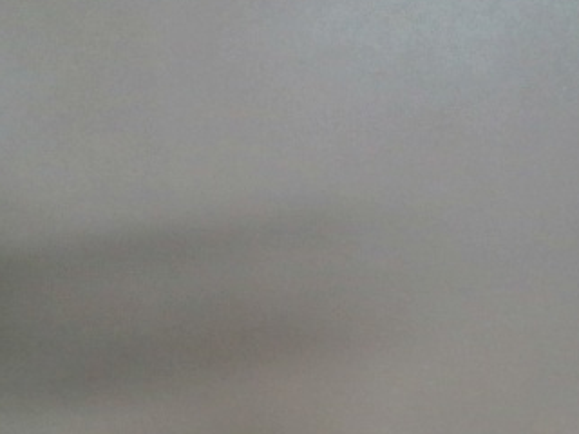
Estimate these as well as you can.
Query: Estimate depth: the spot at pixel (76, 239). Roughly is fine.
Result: Depth: 68cm.
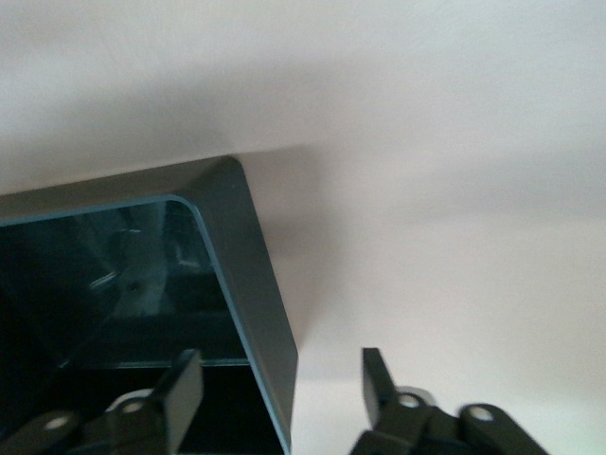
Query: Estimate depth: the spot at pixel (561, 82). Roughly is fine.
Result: Depth: 23cm.
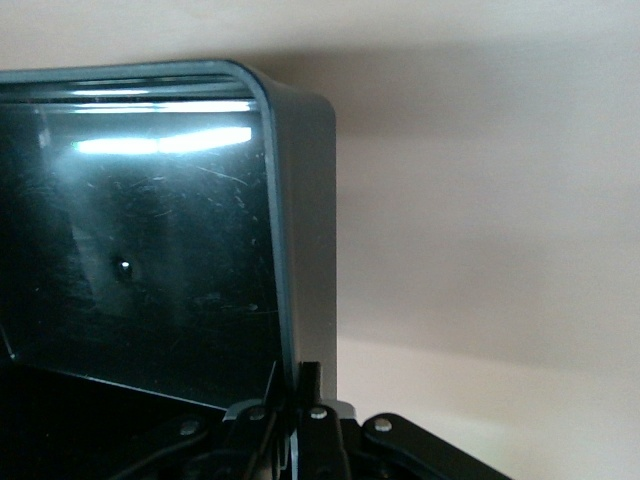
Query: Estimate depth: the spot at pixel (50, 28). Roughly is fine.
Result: Depth: 32cm.
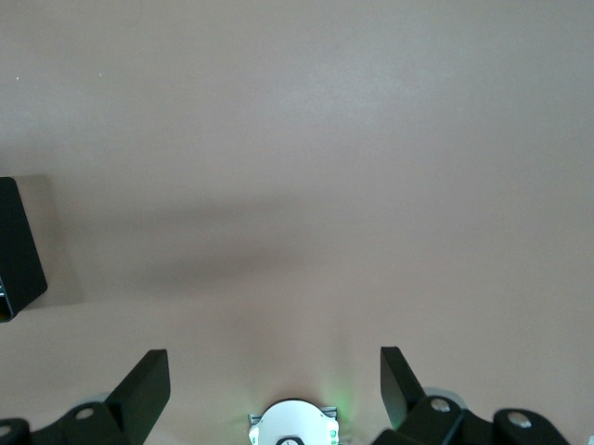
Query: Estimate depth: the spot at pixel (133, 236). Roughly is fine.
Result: Depth: 67cm.
